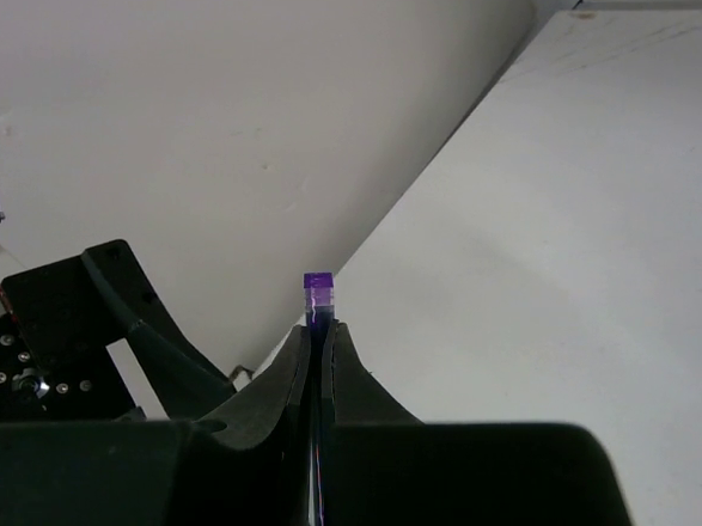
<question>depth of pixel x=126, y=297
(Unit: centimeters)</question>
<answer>roughly 22 cm</answer>
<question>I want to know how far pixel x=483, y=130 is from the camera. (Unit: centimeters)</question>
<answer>roughly 64 cm</answer>
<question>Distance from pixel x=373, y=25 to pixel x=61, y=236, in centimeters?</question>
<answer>roughly 48 cm</answer>
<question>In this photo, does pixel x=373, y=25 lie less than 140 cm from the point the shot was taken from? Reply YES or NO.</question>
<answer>YES</answer>
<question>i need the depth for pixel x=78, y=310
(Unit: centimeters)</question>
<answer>roughly 23 cm</answer>
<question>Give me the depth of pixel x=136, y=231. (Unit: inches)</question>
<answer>roughly 24 in</answer>
